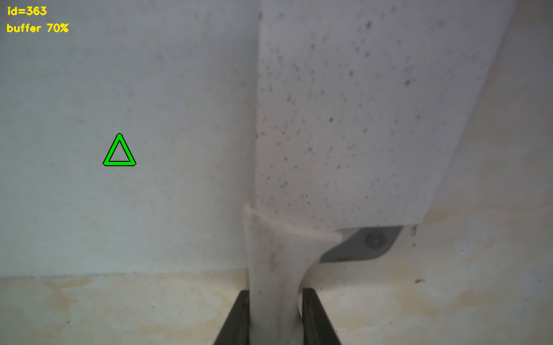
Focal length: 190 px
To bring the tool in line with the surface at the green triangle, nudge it left.
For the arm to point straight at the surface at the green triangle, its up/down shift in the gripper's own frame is 3 in up.
